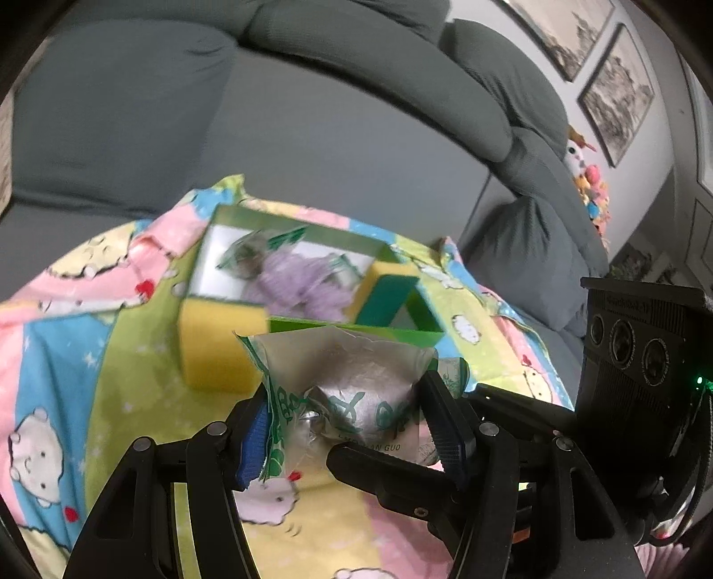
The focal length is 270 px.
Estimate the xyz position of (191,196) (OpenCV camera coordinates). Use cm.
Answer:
(-27.9, -18.6, 38.6)

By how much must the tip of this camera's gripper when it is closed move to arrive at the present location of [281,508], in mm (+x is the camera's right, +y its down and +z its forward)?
(-56, 122, 33)

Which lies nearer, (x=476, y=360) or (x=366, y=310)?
(x=366, y=310)

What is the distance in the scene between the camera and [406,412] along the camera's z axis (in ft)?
0.337

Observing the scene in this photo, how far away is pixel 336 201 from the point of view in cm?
58.8

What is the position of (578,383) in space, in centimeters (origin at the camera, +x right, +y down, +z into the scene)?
(76.6, 26.8, 67.9)

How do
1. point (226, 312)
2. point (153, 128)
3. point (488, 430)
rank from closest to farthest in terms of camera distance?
point (488, 430)
point (226, 312)
point (153, 128)

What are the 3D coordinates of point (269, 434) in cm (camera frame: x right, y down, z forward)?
(-3.2, 4.9, 9.2)

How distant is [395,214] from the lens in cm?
64.5

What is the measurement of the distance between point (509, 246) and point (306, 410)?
0.728m

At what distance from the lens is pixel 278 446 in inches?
3.63

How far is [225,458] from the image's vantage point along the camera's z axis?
2.57 inches

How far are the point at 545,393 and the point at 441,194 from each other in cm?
55.0

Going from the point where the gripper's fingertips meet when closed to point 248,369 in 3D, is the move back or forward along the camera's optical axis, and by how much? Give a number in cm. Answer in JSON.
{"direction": "forward", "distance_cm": 6.5}

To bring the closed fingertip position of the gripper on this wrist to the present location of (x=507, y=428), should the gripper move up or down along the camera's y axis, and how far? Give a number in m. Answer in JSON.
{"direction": "down", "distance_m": 0.031}

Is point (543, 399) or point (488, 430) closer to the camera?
point (488, 430)

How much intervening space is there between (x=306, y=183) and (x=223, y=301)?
452 mm

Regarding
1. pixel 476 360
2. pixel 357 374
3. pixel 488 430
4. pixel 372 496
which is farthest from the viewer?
pixel 476 360

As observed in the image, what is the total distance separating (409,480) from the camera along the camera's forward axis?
7.5 centimetres

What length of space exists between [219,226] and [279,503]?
0.333 meters

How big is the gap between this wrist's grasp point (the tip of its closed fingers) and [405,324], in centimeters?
24.5

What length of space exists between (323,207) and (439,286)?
0.309m

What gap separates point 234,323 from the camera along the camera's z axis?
0.174 m

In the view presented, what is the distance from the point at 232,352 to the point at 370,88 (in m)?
0.591

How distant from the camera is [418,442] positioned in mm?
105

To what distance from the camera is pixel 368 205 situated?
613 mm

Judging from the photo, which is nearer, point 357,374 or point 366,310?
point 357,374
